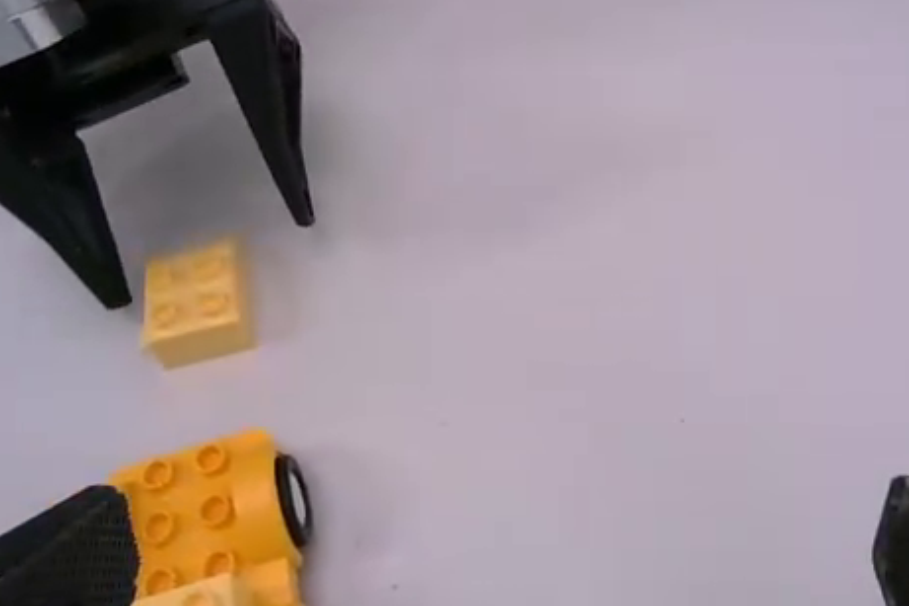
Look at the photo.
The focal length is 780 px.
The yellow plastic block at (200, 320) lies roughly 19.6 cm from the fingertips.
